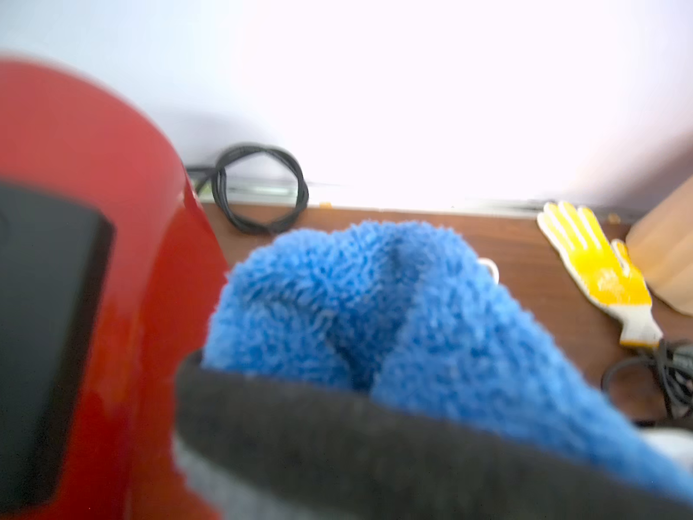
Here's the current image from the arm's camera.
What is the true 3D distance from the spot at (691, 292) to the spot at (482, 146), in inches? Use a full sentence.
The 3D distance between the spot at (691, 292) and the spot at (482, 146) comes to 13.4 inches.
Work out how far the spot at (667, 253) is from the spot at (672, 167). I need it in inches. Use a full sentence.
The spot at (672, 167) lies at a distance from the spot at (667, 253) of about 5.2 inches.
How far away does the spot at (672, 167) sit from the point where this was shot, in inches? Use a full sentence.
Looking through the camera, the spot at (672, 167) is about 16.5 inches away.
Is it more than 33 inches from the camera to the spot at (482, 146)?
No
